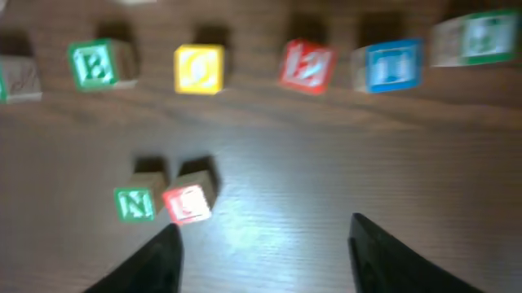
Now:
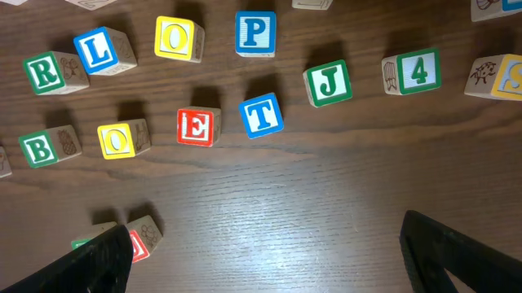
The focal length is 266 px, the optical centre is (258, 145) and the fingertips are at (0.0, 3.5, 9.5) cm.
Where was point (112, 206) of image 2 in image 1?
[162, 154]
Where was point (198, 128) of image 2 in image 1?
[307, 69]
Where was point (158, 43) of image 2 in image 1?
out of view
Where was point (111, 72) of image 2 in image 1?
out of view
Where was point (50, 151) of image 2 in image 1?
[108, 70]
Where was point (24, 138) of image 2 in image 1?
[76, 46]
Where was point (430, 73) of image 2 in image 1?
out of view
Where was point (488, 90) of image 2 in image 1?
out of view
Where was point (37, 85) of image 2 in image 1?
out of view
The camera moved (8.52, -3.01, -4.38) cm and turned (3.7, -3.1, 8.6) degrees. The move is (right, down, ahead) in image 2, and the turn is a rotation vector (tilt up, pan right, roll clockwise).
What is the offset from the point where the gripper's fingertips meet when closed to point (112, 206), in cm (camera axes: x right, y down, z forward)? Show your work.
Match in image 1: (162, 154)
Lens distortion: small
Corrected for the turn = (162, 154) rotated by (-3.7, 3.1, -8.6) degrees = (181, 184)
Disparity in x = 181 - 112 = 69 px
Pixels from centre = 181 - 258 = -77 px
Depth = (focal length × move right - pixels from centre × move ahead) / disparity = (266 × 8.52 - (-77) × (-4.38)) / 69 = (2266.32 - 337.26) / 69 = 1929.06 / 69 = 28.0 cm
Right of the camera ≈ -15.6 cm
Down from the camera ≈ 6.5 cm
From the fingertips = (right, down, depth) - fingertips = (-15.6, 6.5, 28.0) - (0.0, 3.5, 9.5) = (-15.6, 3.0, 18.5) cm
Would the fingertips close on that exact spot? no
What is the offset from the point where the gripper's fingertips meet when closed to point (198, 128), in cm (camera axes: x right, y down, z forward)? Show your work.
Match in image 1: (307, 69)
Lens distortion: small
Corrected for the turn = (307, 69) rotated by (-3.7, 3.1, -8.6) degrees = (310, 79)
Disparity in x = 310 - 198 = 112 px
Pixels from centre = 310 - 258 = 52 px
Depth = (focal length × move right - pixels from centre × move ahead) / disparity = (266 × 8.52 - 52 × (-4.38)) / 112 = (2266.32 - (-227.76)) / 112 = 2494.08 / 112 = 22.3 cm
Right of the camera = (x - centre x) × depth / focal length = (198 - 258) × 22.3 / 266 = -5.0 cm
Down from the camera = (y - centre y) × depth / focal length = (128 - 145) × 22.3 / 266 = -1.4 cm
From the fingertips = (right, down, depth) - fingertips = (-5.0, -1.4, 22.3) - (0.0, 3.5, 9.5) = (-5.0, -4.9, 12.8) cm
Would the fingertips close on that exact spot? no
